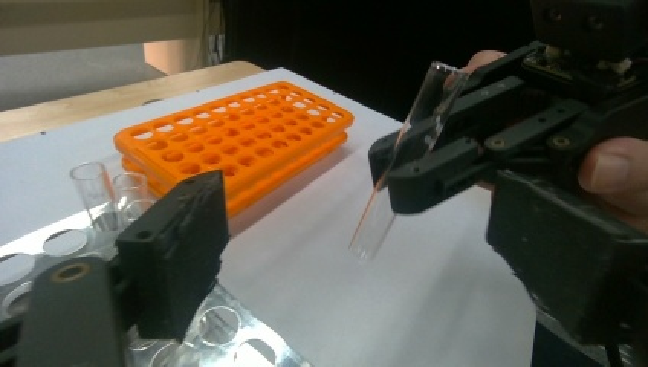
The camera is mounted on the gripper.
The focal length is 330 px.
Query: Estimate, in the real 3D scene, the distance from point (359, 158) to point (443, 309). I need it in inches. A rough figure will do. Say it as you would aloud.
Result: Nine inches.
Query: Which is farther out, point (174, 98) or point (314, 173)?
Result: Point (174, 98).
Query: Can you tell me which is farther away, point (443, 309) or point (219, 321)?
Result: Point (443, 309).
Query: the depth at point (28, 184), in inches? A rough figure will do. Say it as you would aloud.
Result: Twelve inches.
